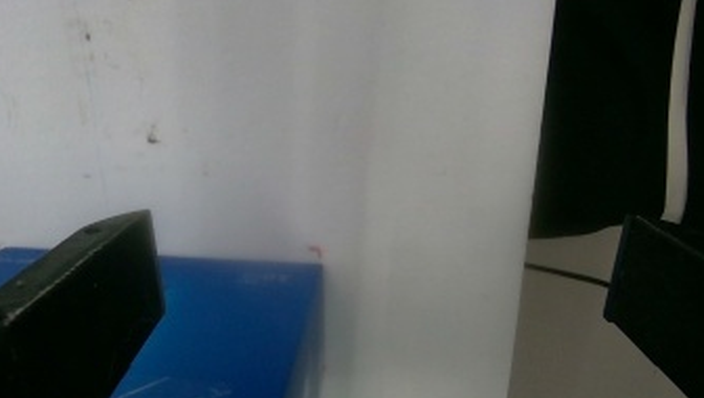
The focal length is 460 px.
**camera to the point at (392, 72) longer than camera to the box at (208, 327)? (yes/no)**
yes

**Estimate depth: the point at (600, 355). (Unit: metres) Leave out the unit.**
1.029

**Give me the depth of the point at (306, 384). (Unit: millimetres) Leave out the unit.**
259

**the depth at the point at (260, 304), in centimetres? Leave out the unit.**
26.5

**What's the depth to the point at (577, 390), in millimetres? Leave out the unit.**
1061

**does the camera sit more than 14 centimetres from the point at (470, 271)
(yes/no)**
yes

